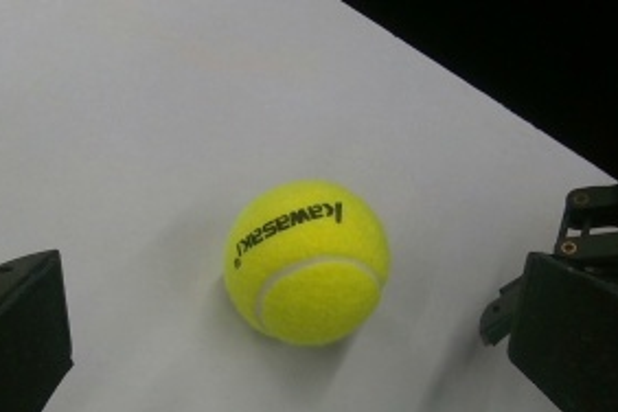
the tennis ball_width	5.9 cm
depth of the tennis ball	16.5 cm
